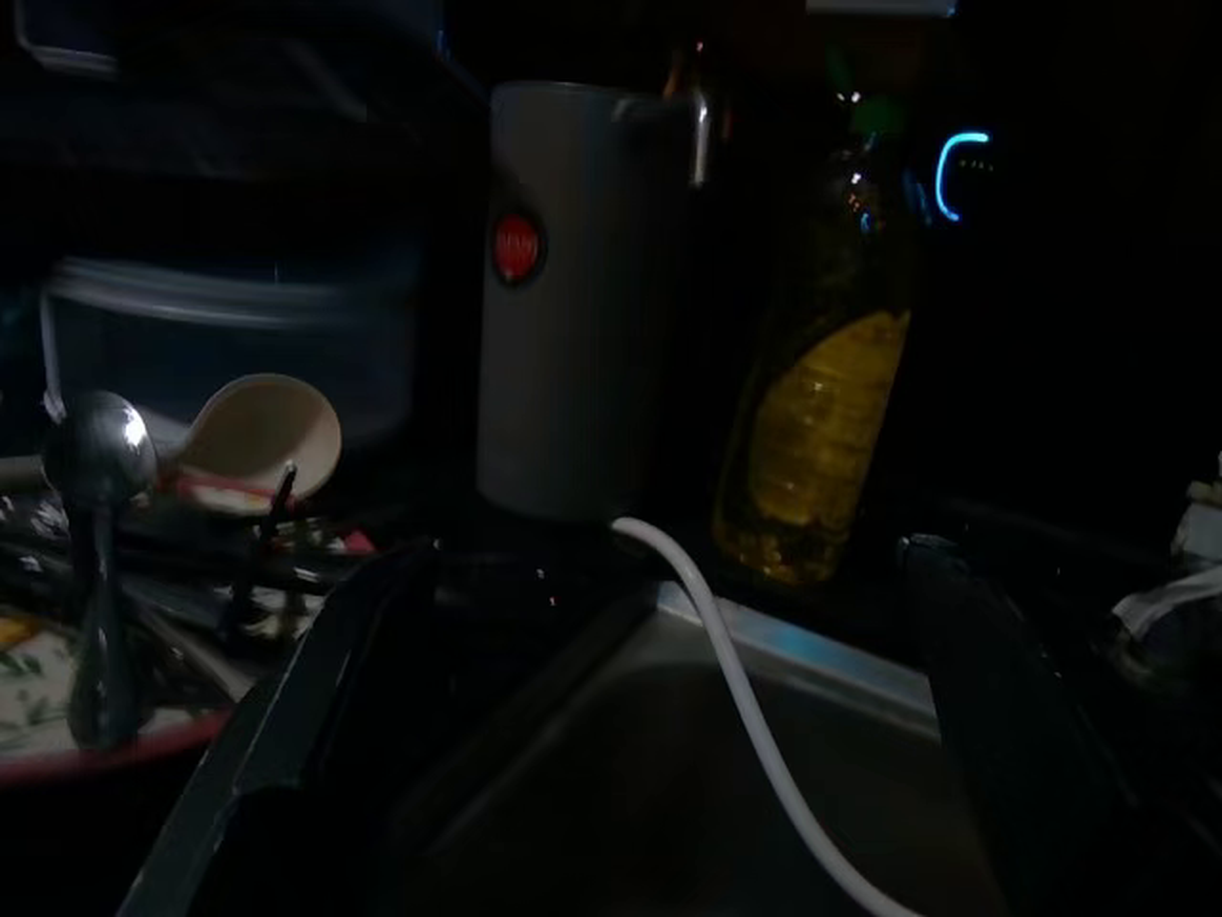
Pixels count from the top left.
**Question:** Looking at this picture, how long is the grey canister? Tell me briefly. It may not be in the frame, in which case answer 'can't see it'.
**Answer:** Looks like 23.9 centimetres.

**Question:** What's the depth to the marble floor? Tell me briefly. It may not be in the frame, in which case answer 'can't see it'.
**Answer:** can't see it

